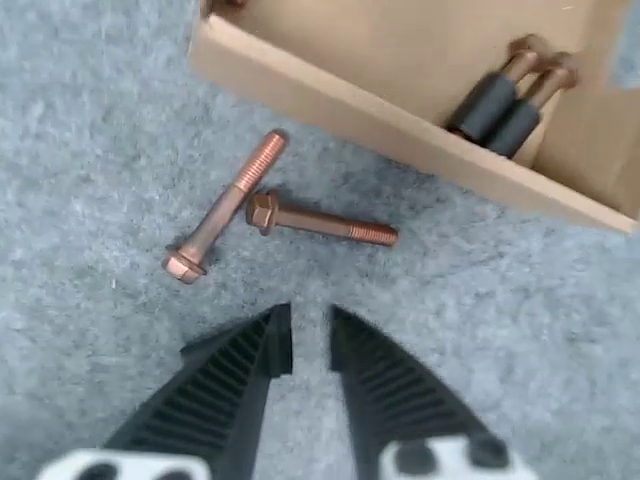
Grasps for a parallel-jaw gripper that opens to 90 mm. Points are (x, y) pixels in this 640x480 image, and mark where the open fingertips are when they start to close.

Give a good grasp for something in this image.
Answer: [[196, 192], [261, 255]]

